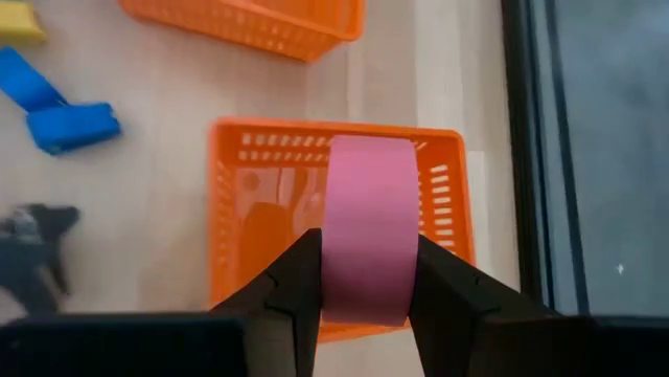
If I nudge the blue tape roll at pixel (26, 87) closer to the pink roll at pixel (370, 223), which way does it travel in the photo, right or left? right
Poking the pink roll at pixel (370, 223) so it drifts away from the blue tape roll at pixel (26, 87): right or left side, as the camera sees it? left
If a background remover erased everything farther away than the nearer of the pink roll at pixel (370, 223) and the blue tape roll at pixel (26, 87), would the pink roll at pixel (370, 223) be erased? no
